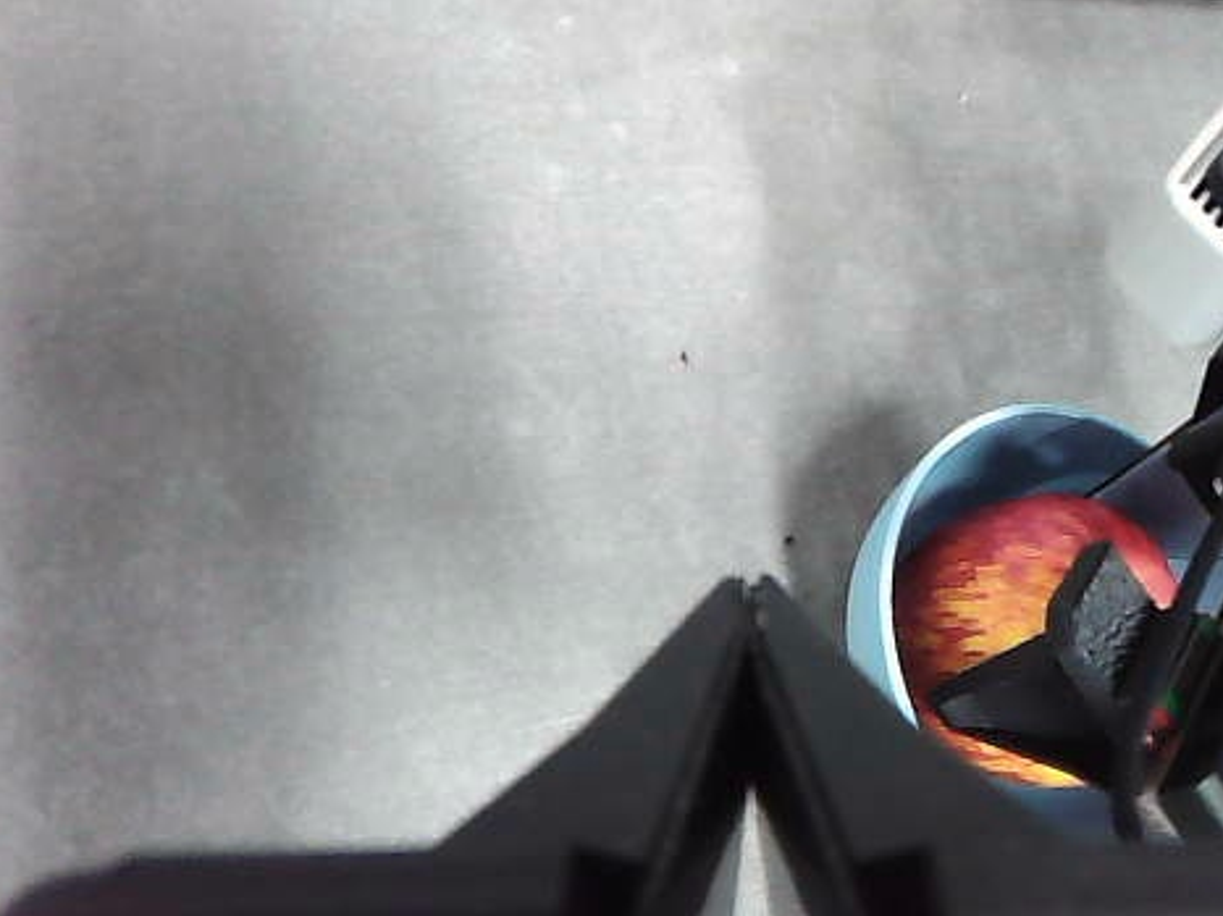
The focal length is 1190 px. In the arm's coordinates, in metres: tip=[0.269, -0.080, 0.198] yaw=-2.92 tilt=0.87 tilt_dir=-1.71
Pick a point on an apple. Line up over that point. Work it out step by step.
Apple: pixel (1014, 586)
Spot straight below the gripper: (449, 818)
Error right in the image ≈ 0.120 m
Error up in the image ≈ 0.051 m
Image right, in the arm's axes = (cos(yaw), sin(yaw)) = (cos(-2.92), sin(-2.92)) = (-0.976, -0.220)
Image up, in the arm's axes = (-sin(yaw), cos(yaw)) = (0.220, -0.976)
Move = error right × image right + error up × image up = 0.120 × (-0.976, -0.220) + 0.051 × (0.220, -0.976) = (-0.106, -0.076) m
Target = tip + move = (0.269, -0.080) + (-0.106, -0.076) = (0.163, -0.156) m
Distance to move = √((-0.106)² + (-0.076)²) = 0.130 m
Lined up before the move (within 0.02 m)? 0.130 ≥ 0.02, so no
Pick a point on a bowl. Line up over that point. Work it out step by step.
Bowl: pixel (940, 505)
Spot straight below the gripper: (449, 818)
Error right in the image ≈ 0.118 m
Error up in the image ≈ 0.080 m
Image right, in the arm's axes = (cos(yaw), sin(yaw)) = (cos(-2.92), sin(-2.92)) = (-0.976, -0.220)
Image up, in the arm's axes = (-sin(yaw), cos(yaw)) = (0.220, -0.976)
Move = error right × image right + error up × image up = 0.118 × (-0.976, -0.220) + 0.080 × (0.220, -0.976) = (-0.098, -0.104) m
Target = tip + move = (0.269, -0.080) + (-0.098, -0.104) = (0.171, -0.184) m
Distance to move = √((-0.098)² + (-0.104)²) = 0.143 m
Lined up before the move (within 0.02 m)? 0.143 ≥ 0.02, so no
